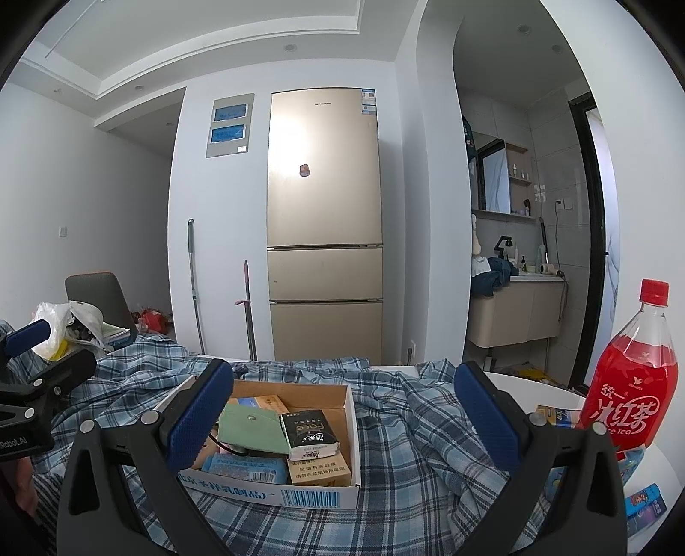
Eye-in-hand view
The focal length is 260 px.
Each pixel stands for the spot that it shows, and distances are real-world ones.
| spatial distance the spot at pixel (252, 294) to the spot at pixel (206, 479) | 1.595m. |
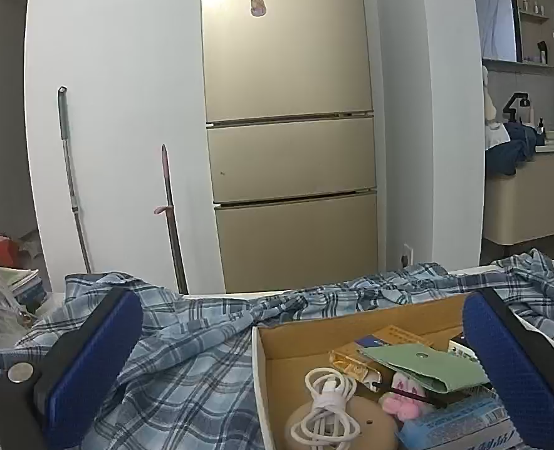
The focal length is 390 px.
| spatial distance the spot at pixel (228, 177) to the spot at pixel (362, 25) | 0.640m. |
